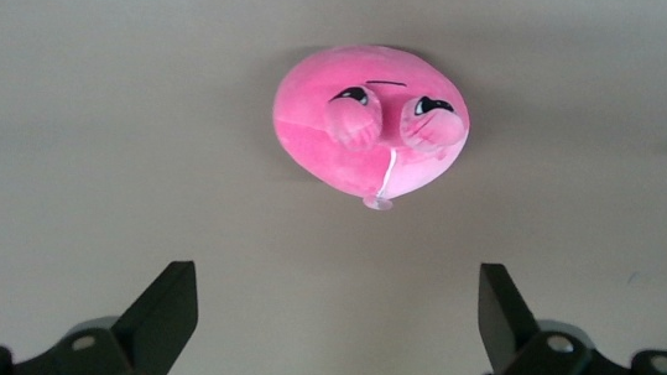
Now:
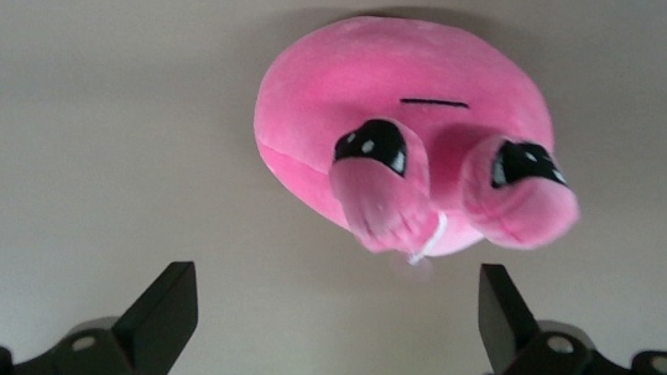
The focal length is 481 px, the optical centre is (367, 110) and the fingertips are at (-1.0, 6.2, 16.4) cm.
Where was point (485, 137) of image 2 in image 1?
[415, 97]
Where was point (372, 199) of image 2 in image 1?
[348, 116]
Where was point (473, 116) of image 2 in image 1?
[409, 90]
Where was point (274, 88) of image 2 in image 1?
[288, 85]
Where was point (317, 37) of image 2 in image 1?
[316, 55]
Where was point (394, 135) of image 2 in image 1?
[361, 90]
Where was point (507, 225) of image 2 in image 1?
[423, 133]
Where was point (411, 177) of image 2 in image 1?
[370, 107]
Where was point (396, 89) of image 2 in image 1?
[364, 76]
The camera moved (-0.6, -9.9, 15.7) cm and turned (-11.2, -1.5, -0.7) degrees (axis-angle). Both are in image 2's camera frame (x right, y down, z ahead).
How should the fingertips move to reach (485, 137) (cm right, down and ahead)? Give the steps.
Match in image 1: (415, 97)
Lens distortion: small
Without the rotation = (415, 97) rotated by (11.2, 1.5, 0.7) degrees = (430, 2)
Disparity in y = 2 - 137 = -135 px
Pixels from centre = 2 - 110 = -108 px
Depth = (focal length * move down - pixels from centre * move ahead) / disparity = (481 * (-9.9) - (-108) * 15.7) / (-135) = (-4761.9 - (-1695.6)) / (-135) = -3066.3 / (-135) = 22.7 cm
Right of the camera = (x - centre x) * depth / focal length = (485 - 367) * 22.7 / 481 = 5.6 cm
Down from the camera = (y - centre y) * depth / focal length = (137 - 110) * 22.7 / 481 = 1.3 cm
From the fingertips = (right, down, depth) - fingertips = (5.6, 1.3, 22.7) - (-1.0, 6.2, 16.4) = (6.6, -4.9, 6.3) cm
Would closing now pinch that exact spot? no
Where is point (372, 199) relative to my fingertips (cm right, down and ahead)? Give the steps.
Match in image 1: (348, 116)
Lens distortion: small
Without the rotation = (348, 116) rotated by (11.2, 1.5, 0.7) degrees = (361, 21)
Disparity in y = 21 - 199 = -178 px
Pixels from centre = 21 - 110 = -89 px
Depth = (focal length * move down - pixels from centre * move ahead) / disparity = (481 * (-9.9) - (-89) * 15.7) / (-178) = (-4761.9 - (-1397.3)) / (-178) = -3364.6 / (-178) = 18.9 cm
Right of the camera = (x - centre x) * depth / focal length = (372 - 367) * 18.9 / 481 = 0.2 cm
Down from the camera = (y - centre y) * depth / focal length = (199 - 110) * 18.9 / 481 = 3.5 cm
From the fingertips = (right, down, depth) - fingertips = (0.2, 3.5, 18.9) - (-1.0, 6.2, 16.4) = (1.2, -2.7, 2.5) cm
Would closing now pinch that exact spot? no
